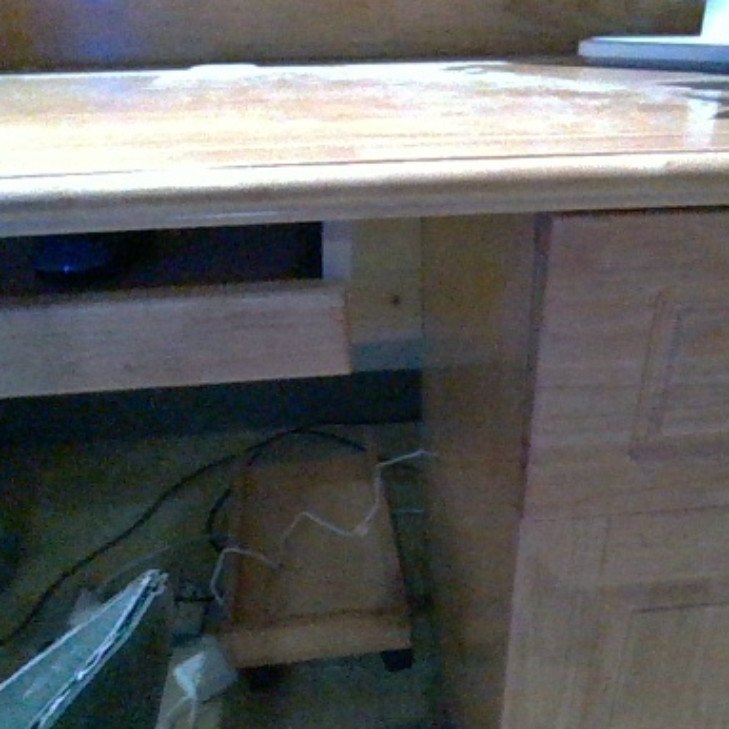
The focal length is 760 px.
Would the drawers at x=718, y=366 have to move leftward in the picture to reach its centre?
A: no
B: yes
B
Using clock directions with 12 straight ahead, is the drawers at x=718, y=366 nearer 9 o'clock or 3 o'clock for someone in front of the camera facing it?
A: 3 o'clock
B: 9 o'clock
B
